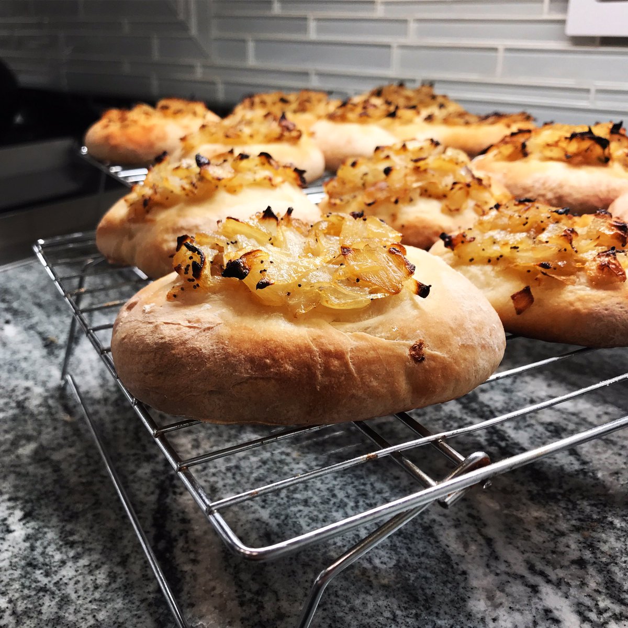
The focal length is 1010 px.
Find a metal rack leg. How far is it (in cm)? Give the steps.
Position in the image: (71, 338)
Edges: (62, 385), (82, 274)
Apparent size = sqrt((82 - 62)^2 + (385 - 274)^2) = 113 px
Real size: about 4.3 cm
Distance from the camera = focal length * real size / apparent size = 1010 * 4.3 / 113 = 38.4 cm
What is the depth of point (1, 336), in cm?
41.6
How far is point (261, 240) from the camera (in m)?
0.297
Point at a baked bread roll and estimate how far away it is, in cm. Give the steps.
Position in the image: (302, 327)
Edges: (114, 331), (497, 321)
Apparent size = sqrt((497 - 114)^2 + (331 - 321)^2) = 383 px
Real size: about 10.7 cm
Distance from the camera = focal length * real size / apparent size = 1010 * 10.7 / 383 = 28.2 cm
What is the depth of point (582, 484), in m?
0.327
